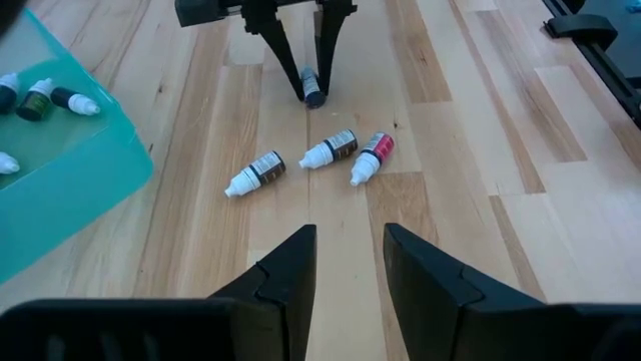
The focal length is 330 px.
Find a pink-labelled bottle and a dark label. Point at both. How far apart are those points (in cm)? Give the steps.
Pink-labelled bottle: at (377, 150), depth ≈ 24.5 cm
Dark label: at (267, 165), depth ≈ 24.4 cm
Offset in the image plane ≈ 8.3 cm
Depth offset = 24.5 - 24.4 = 0.1 cm
Straight-line distance = sqrt(offset in the image plane^2 + depth offset^2) = sqrt(8.3^2 + 0.1^2) = 8.3 cm
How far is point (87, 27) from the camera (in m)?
0.389
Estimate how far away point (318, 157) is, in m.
0.250
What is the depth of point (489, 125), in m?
0.276
